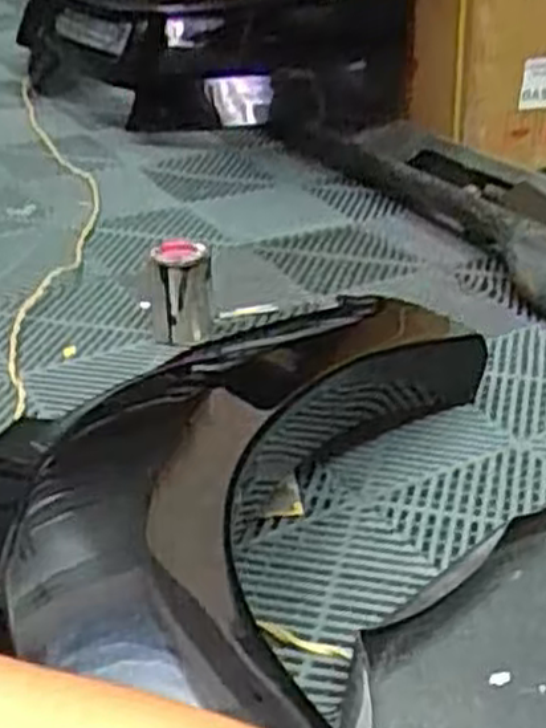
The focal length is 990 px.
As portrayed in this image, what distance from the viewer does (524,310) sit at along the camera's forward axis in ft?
4.234

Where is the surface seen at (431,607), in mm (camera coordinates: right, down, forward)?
(121, 186, 737)

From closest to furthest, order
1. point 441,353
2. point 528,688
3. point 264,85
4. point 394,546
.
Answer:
point 528,688 → point 394,546 → point 441,353 → point 264,85

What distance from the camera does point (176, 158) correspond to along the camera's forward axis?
1.964 metres

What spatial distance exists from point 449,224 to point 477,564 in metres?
0.831

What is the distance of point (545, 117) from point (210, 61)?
0.770 metres

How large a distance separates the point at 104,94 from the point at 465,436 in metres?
1.366

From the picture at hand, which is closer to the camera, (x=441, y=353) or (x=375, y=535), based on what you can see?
(x=375, y=535)

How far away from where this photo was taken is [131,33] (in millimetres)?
2070

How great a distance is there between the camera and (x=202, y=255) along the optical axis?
1.206 m

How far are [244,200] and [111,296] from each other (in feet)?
1.449

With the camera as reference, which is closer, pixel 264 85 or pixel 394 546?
pixel 394 546

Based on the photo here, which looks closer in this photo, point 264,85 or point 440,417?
point 440,417

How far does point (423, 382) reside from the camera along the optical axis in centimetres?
103.0

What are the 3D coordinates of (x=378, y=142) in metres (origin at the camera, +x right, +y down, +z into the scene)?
(0.185, -0.382, 1.770)

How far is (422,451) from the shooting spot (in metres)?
0.991

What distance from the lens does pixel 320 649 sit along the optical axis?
2.475ft

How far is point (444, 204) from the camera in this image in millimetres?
1577

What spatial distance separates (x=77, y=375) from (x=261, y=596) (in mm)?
483

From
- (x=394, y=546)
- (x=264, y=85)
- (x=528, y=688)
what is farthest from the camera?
(x=264, y=85)

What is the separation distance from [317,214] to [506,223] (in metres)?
0.363

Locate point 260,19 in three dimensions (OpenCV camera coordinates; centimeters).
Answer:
(-2.1, -64.7, 196.7)

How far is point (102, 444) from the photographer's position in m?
0.811
